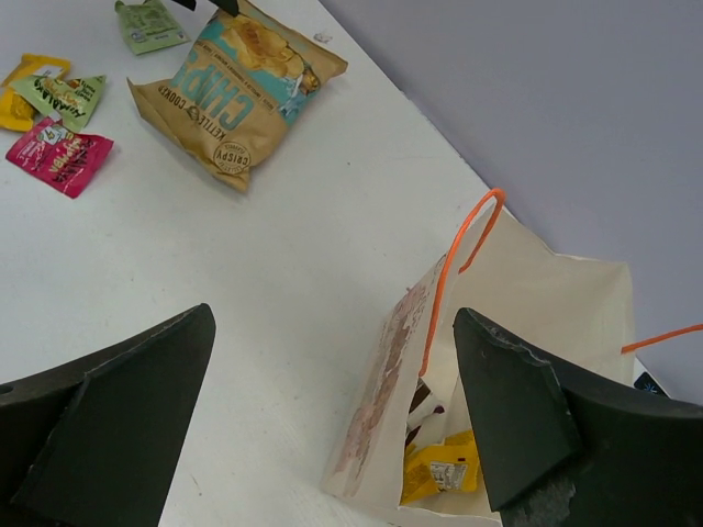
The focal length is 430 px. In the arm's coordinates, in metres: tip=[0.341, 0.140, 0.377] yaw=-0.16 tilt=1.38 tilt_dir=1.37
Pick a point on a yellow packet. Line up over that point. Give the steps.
Yellow packet: pixel (453, 474)
Spot straight below the gripper: (275, 437)
Gap right in the picture ≈ 0.158 m
Gap up in the picture ≈ -0.037 m
Picture right, in the arm's axes = (cos(yaw), sin(yaw)) = (cos(-0.16), sin(-0.16)) = (0.987, -0.159)
Picture up, in the arm's axes = (-sin(yaw), cos(yaw)) = (0.159, 0.987)
Move = gap right × picture right + gap up × picture up = 0.158 × (0.987, -0.159) + (-0.037) × (0.159, 0.987) = (0.150, -0.062) m
New position = tip + move = (0.341, 0.140) + (0.150, -0.062) = (0.491, 0.078) m
Distance to move = √(0.150² + (-0.062)²) = 0.162 m
Lined up before moving (within 0.02 m)? 0.162 ≥ 0.02, so no
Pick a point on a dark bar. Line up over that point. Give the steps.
Dark bar: pixel (423, 404)
Spot straight below the gripper: (275, 437)
Gap right in the picture ≈ 0.156 m
Gap up in the picture ≈ 0.035 m
Picture right, in the arm's axes = (cos(yaw), sin(yaw)) = (cos(-0.16), sin(-0.16)) = (0.987, -0.159)
Picture up, in the arm's axes = (-sin(yaw), cos(yaw)) = (0.159, 0.987)
Move = gap right × picture right + gap up × picture up = 0.156 × (0.987, -0.159) + 0.035 × (0.159, 0.987) = (0.160, 0.010) m
New position = tip + move = (0.341, 0.140) + (0.160, 0.010) = (0.501, 0.150) m
Distance to move = √(0.160² + 0.010²) = 0.160 m
Lined up before moving (within 0.02 m)? 0.160 ≥ 0.02, so no
